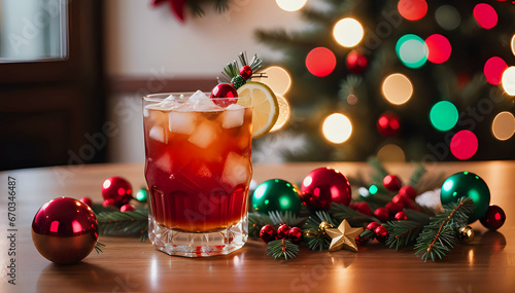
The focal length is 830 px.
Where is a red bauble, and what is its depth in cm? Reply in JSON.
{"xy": [65, 230], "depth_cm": 62.9}
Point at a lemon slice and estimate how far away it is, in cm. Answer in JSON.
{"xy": [261, 107], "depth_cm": 71.3}
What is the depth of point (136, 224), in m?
0.722
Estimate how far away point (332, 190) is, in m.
0.762
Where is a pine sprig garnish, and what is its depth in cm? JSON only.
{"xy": [443, 229], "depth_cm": 66.9}
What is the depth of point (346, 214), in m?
0.730
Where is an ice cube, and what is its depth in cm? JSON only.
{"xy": [236, 170], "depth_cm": 69.2}
